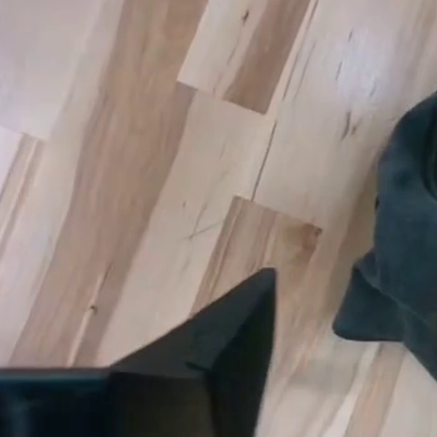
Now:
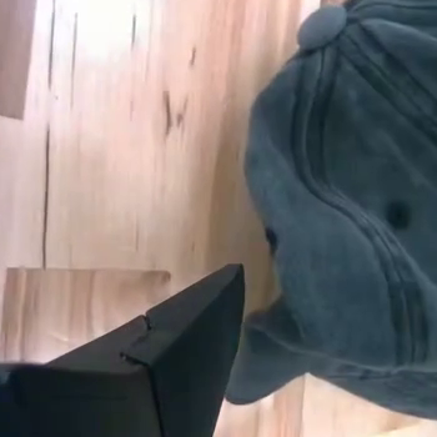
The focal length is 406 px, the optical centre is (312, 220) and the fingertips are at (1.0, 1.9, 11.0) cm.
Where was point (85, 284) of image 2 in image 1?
[270, 219]
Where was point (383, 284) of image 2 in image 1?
out of view
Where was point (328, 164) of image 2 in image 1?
out of view
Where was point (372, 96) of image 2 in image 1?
out of view
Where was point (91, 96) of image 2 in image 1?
[303, 108]
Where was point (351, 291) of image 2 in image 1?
[423, 253]
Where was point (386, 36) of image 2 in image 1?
out of view
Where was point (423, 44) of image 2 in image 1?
out of view
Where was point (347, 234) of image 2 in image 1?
[436, 218]
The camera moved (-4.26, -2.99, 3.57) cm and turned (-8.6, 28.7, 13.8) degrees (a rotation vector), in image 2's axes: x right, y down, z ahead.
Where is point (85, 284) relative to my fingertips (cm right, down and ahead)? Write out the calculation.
Same point in image 1: (270, 219)
Lens distortion: small
Without the rotation = (270, 219) rotated by (8.6, -28.7, -13.8) degrees = (25, 191)
Disparity in y = 191 - 284 = -93 px
Pixels from centre = 191 - 220 = -29 px
Depth = (focal length * move down - pixels from centre * move ahead) / disparity = (406 * (-2.99) - (-29) * 3.57) / (-93) = (-1213.94 - (-103.53)) / (-93) = -1110.41 / (-93) = 11.9 cm
Right of the camera = (x - centre x) * depth / focal length = (85 - 312) * 11.9 / 406 = -6.7 cm
Down from the camera = (y - centre y) * depth / focal length = (284 - 220) * 11.9 / 406 = 1.9 cm
From the fingertips = (right, down, depth) - fingertips = (-6.7, 1.9, 11.9) - (1.0, 1.9, 11.0) = (-7.7, 0.0, 0.9) cm
Between the fingers? no
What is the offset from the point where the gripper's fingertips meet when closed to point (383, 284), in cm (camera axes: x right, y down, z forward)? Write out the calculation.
Same point in image 1: out of view, so can't triangulate
Depth by eye ≈ 11.5 cm
Right of the camera = (x - centre x) * depth / focal length = (383 - 312) * 11.5 / 406 = 2.0 cm
Down from the camera = (y - centre y) * depth / focal length = (284 - 220) * 11.5 / 406 = 1.8 cm
From the fingertips = (right, down, depth) - fingertips = (2.0, 1.8, 11.5) - (1.0, 1.9, 11.0) = (1.0, -0.1, 0.5) cm
Between the fingers? maybe
